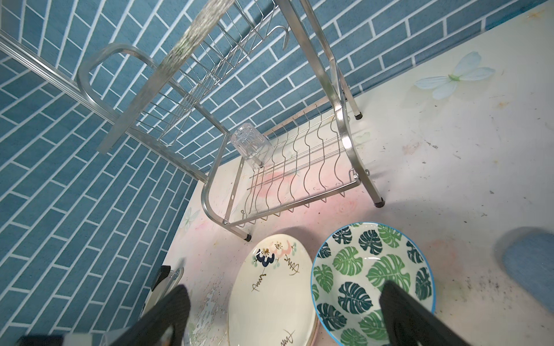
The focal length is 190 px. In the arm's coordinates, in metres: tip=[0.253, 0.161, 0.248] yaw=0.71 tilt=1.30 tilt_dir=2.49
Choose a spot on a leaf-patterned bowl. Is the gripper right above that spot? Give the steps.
Leaf-patterned bowl: at (366, 255)
Spot straight below the gripper: (398, 343)
Offset right in the picture ≈ 0.006 m (as if seen from straight overhead; perspective puts the point's pixel left of the landing spot)
Offset up in the picture ≈ 0.082 m
Picture right, in the arm's axes = (cos(yaw), sin(yaw)) = (cos(0.71), sin(0.71)) = (0.758, 0.652)
Picture up, in the arm's axes = (-sin(yaw), cos(yaw)) = (-0.652, 0.758)
Move = offset right × picture right + offset up × picture up = 0.006 × (0.758, 0.652) + 0.082 × (-0.652, 0.758) = (-0.049, 0.066) m
New position = tip + move = (0.253, 0.161) + (-0.049, 0.066) = (0.204, 0.227) m
Length of the move = √((-0.049)² + 0.066²) = 0.082 m
Lined up (within 0.02 m)? 0.082 ≥ 0.02, so no
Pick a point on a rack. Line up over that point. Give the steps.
Rack: at (314, 169)
Spot straight below the gripper: (398, 343)
Offset right in the picture ≈ -0.063 m
Offset up in the picture ≈ 0.318 m
Picture right, in the arm's axes = (cos(yaw), sin(yaw)) = (cos(0.71), sin(0.71)) = (0.758, 0.652)
Picture up, in the arm's axes = (-sin(yaw), cos(yaw)) = (-0.652, 0.758)
Move = offset right × picture right + offset up × picture up = -0.063 × (0.758, 0.652) + 0.318 × (-0.652, 0.758) = (-0.255, 0.200) m
New position = tip + move = (0.253, 0.161) + (-0.255, 0.200) = (-0.002, 0.361) m
Length of the move = √((-0.255)² + 0.200²) = 0.324 m
Lined up already (within 0.02 m)? 0.324 ≥ 0.02, so no
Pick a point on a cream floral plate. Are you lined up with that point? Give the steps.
Cream floral plate: at (272, 312)
Spot straight below the gripper: (398, 343)
Offset right in the picture ≈ -0.174 m
Offset up in the picture ≈ 0.048 m
Picture right, in the arm's axes = (cos(yaw), sin(yaw)) = (cos(0.71), sin(0.71)) = (0.758, 0.652)
Picture up, in the arm's axes = (-sin(yaw), cos(yaw)) = (-0.652, 0.758)
Move = offset right × picture right + offset up × picture up = -0.174 × (0.758, 0.652) + 0.048 × (-0.652, 0.758) = (-0.163, -0.077) m
New position = tip + move = (0.253, 0.161) + (-0.163, -0.077) = (0.090, 0.084) m
Length of the move = √((-0.163)² + (-0.077)²) = 0.180 m
Lined up (within 0.02 m)? 0.180 ≥ 0.02, so no
